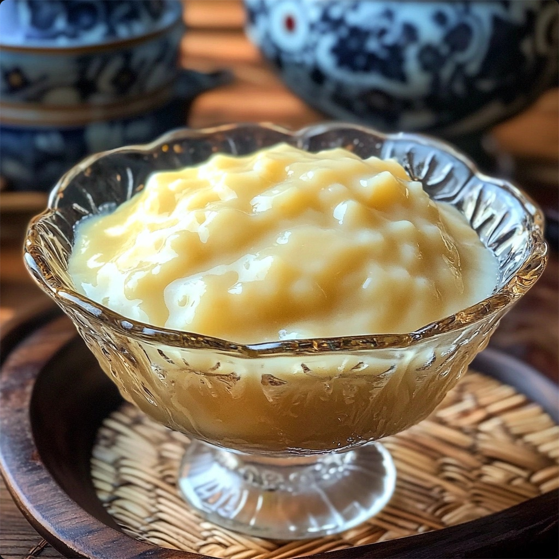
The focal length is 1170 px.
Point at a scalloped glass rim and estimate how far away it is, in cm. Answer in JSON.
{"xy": [290, 345], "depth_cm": 23.5}
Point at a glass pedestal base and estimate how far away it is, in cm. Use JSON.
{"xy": [287, 489], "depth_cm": 29.7}
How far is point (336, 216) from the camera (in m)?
0.265
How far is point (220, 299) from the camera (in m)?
0.249
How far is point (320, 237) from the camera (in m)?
0.258
